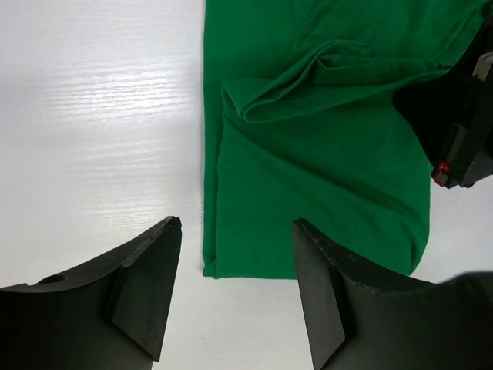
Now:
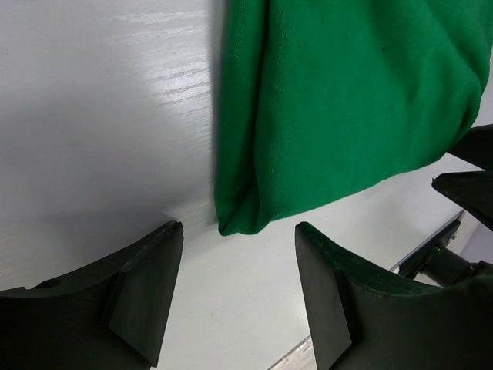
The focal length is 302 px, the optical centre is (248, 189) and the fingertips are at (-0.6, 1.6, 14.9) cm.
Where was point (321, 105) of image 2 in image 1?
[253, 211]
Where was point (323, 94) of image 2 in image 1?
[253, 206]
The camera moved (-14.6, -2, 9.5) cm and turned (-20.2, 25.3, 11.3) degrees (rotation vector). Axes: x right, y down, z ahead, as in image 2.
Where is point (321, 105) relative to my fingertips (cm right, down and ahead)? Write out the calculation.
In image 1: (253, 211)
Lens distortion: small
With the camera's turn undone = (253, 211) rotated by (20.2, -25.3, -11.3) degrees = (101, 111)
Shift in x = 101 − 321 = -220 px
Pixels from centre = 101 − 248 = -147 px
Depth = (focal length × move right − pixels from centre × move ahead) ÷ shift = (302 × (-14.6) − (-147) × 9.5) ÷ (-220) = (-4409.2 − (-1396.5)) ÷ (-220) = -3012.7 ÷ (-220) = 13.7 cm
Right of the camera = (x − centre x) × depth ÷ focal length = (321 − 248) × 13.7 ÷ 302 = 3.3 cm
Down from the camera = (y − centre y) × depth ÷ focal length = (105 − 189) × 13.7 ÷ 302 = -3.8 cm
From the fingertips = (right, down, depth) − fingertips = (3.3, -3.8, 13.7) − (-0.6, 1.6, 14.9) = (3.9, -5.4, -1.2) cm
Would the fingertips close on that exact spot? no
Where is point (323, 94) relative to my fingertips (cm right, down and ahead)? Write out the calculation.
In image 1: (253, 206)
Lens distortion: small
With the camera's turn undone = (253, 206) rotated by (20.2, -25.3, -11.3) degrees = (100, 105)
Shift in x = 100 − 323 = -223 px
Pixels from centre = 100 − 248 = -148 px
Depth = (focal length × move right − pixels from centre × move ahead) ÷ shift = (302 × (-14.6) − (-148) × 9.5) ÷ (-223) = (-4409.2 − (-1406)) ÷ (-223) = -3003.2 ÷ (-223) = 13.5 cm
Right of the camera = (x − centre x) × depth ÷ focal length = (323 − 248) × 13.5 ÷ 302 = 3.4 cm
Down from the camera = (y − centre y) × depth ÷ focal length = (94 − 189) × 13.5 ÷ 302 = -4.2 cm
From the fingertips = (right, down, depth) − fingertips = (3.4, -4.2, 13.5) − (-0.6, 1.6, 14.9) = (4.0, -5.8, -1.4) cm
Would the fingertips close on that exact spot? no
